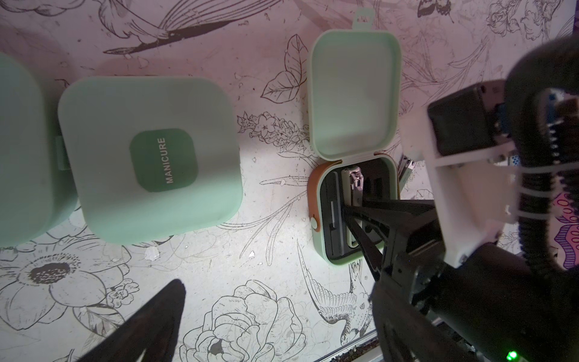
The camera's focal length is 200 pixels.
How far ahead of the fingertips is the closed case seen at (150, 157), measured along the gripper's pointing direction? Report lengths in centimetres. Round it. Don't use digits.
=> Seven centimetres.
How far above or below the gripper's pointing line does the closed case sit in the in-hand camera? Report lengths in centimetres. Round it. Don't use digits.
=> Four centimetres up.
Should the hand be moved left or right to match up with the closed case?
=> Left.
